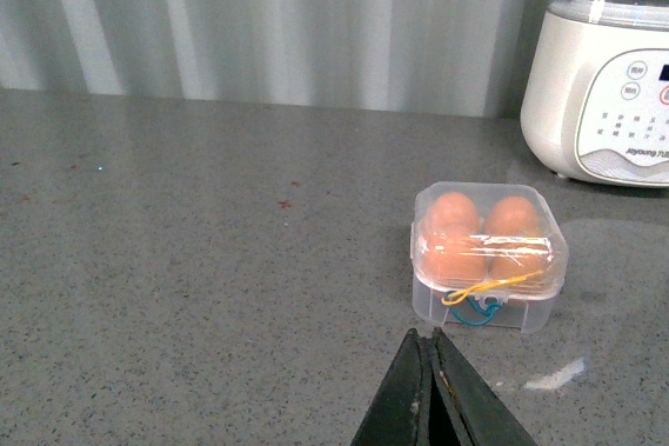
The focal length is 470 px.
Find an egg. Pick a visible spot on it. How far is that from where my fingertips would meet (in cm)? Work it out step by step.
Where the fingertips would meet: pixel (416, 346), depth ~ 10.2 cm
Egg: pixel (453, 213), depth ~ 33.4 cm
Forward = object depth - fingertip depth = 33.4 - 10.2 = 23.2 cm
Right of the fingertips ~ 4.6 cm
Down from the fingertips ~ -4.5 cm
Distance = sqrt(forward**2 + right**2 + down**2) = sqrt(23.2**2 + 4.6**2 + (-4.5)**2) = 24.1 cm
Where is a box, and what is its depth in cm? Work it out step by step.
Position in the image: (489, 252)
Edge pixels: (411, 253), (567, 260)
Apparent size = sqrt((567 - 411)**2 + (260 - 253)**2) = 156 px
Actual size ~ 9.9 cm
Distance = focal length * actual size / apparent size = 470 * 9.9 / 156 = 29.8 cm
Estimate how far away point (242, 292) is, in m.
0.338
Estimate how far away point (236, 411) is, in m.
0.251
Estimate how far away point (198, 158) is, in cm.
54.9
